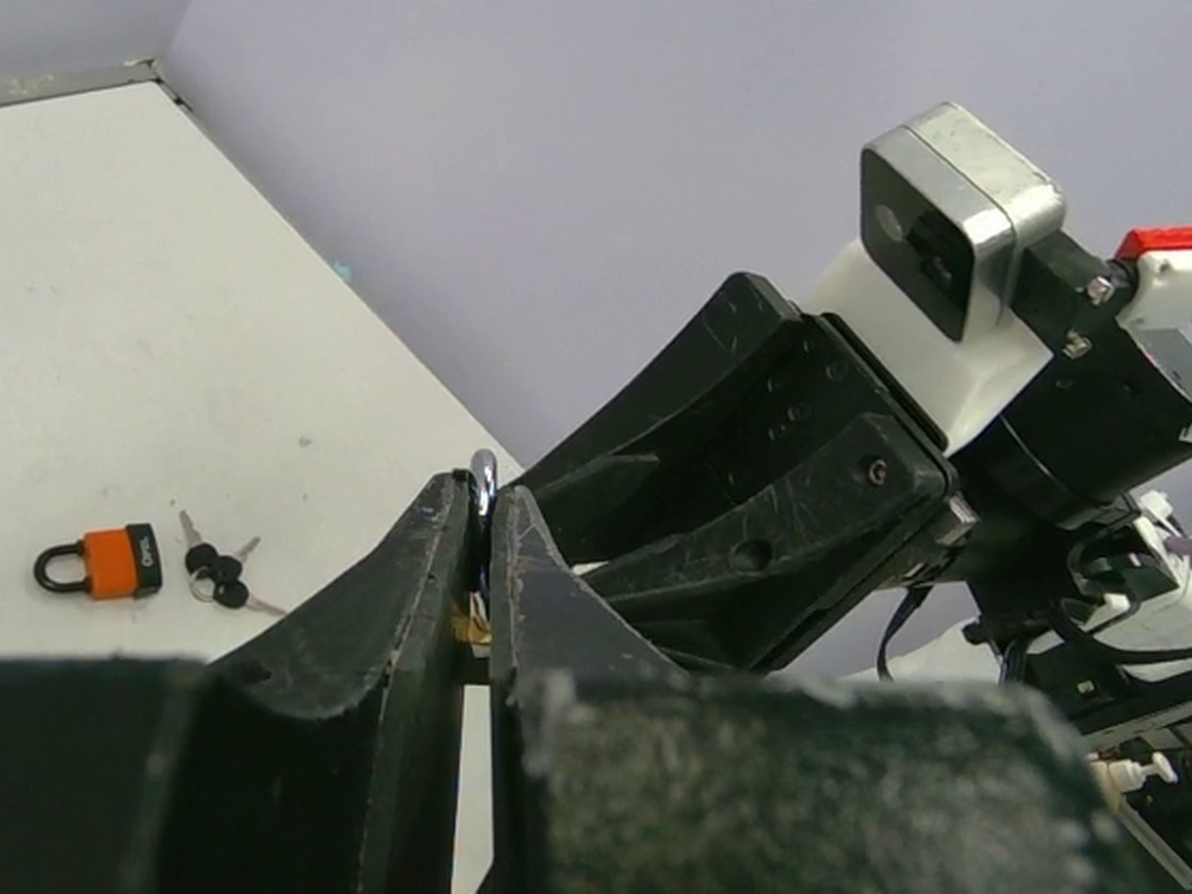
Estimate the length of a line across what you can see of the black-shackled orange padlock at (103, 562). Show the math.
True size: about 7.3 cm
Opposite edges: (34, 567), (157, 559)
Size in pixels = sqrt((157 - 34)^2 + (567 - 559)^2) = 123 px
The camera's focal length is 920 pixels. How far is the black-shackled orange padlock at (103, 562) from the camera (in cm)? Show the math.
Depth = focal length * true size / size in pixels = 920 * 7.3 / 123 = 54.6 cm
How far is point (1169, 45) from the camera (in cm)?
62.2
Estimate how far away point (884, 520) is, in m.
0.208
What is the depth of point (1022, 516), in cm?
27.5
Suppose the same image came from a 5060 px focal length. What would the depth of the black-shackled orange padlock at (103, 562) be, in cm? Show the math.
Depth = focal length * true size / size in pixels = 5060 * 7.3 / 123 = 300.3 cm
